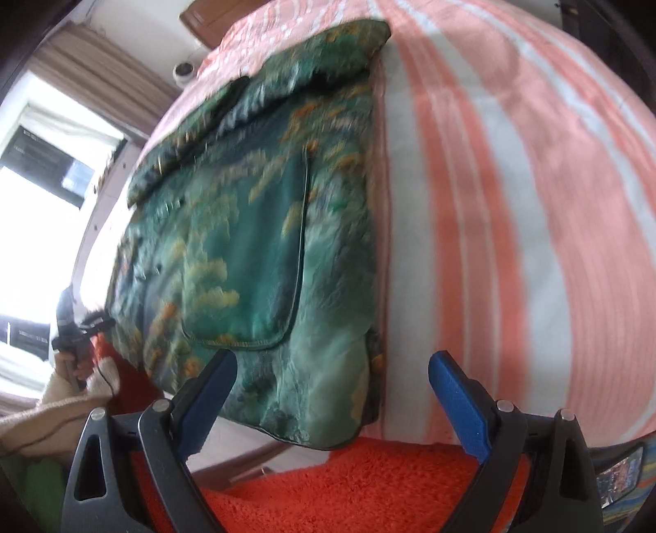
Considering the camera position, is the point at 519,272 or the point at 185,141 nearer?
the point at 519,272

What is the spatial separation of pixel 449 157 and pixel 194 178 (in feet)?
0.951

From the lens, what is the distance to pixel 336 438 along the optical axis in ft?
0.331

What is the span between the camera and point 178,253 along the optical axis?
22.5cm

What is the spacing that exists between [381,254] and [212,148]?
0.275 m

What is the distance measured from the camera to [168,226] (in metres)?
0.266

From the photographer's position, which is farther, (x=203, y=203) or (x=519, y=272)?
(x=203, y=203)

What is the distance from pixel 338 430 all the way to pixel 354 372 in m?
0.029

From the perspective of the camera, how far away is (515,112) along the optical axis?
0.130m

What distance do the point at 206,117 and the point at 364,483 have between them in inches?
17.06

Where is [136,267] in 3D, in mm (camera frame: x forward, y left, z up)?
(295, 291, 22)

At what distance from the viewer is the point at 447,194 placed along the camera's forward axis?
0.466 feet

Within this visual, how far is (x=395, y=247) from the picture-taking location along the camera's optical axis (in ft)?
0.486

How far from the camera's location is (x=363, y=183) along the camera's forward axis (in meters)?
0.140

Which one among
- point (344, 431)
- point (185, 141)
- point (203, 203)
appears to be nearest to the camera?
point (344, 431)

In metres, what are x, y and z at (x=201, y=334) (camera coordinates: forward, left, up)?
(0.175, 0.101, -0.041)

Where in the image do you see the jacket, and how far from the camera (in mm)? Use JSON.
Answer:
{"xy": [263, 246], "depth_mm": 162}

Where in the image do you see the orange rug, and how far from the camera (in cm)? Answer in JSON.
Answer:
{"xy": [349, 484], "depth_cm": 12.1}

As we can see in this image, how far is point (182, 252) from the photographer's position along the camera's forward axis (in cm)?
22.0
